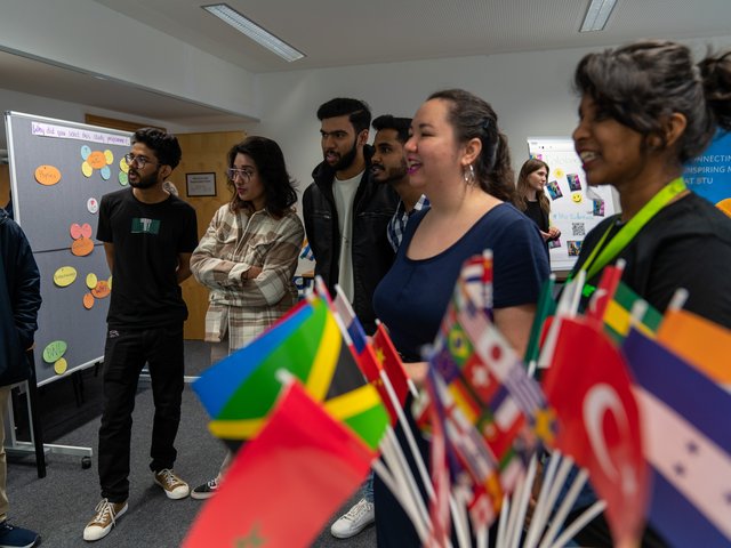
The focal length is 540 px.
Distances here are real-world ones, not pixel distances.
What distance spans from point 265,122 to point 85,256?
2.95 metres

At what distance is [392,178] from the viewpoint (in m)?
2.12

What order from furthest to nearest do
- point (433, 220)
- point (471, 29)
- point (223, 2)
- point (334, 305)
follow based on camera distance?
point (471, 29), point (223, 2), point (433, 220), point (334, 305)

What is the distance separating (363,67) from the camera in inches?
214

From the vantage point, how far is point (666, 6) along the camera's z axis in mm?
3963

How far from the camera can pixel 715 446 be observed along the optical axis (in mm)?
445

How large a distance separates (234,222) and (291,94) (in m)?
3.66

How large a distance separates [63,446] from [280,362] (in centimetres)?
304

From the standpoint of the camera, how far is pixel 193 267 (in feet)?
7.59

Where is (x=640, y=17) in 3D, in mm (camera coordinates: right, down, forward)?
(2172, -2028, 4238)

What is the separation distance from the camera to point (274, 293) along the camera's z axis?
2285mm

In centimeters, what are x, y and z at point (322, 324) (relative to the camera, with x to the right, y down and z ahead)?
(-5, 6, 59)

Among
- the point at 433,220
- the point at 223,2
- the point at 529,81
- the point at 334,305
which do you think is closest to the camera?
the point at 334,305

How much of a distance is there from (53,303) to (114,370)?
1.10 m

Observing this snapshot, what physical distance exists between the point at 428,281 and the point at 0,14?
306cm

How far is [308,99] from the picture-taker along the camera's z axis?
18.4ft

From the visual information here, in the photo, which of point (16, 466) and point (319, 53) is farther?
point (319, 53)

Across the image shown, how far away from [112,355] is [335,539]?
124 centimetres

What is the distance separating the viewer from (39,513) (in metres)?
2.44

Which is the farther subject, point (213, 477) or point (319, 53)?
point (319, 53)

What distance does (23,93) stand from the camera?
4066 millimetres

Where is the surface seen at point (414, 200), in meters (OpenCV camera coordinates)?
(0.19, -0.28, 2.05)

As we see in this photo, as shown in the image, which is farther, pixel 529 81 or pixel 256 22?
pixel 529 81
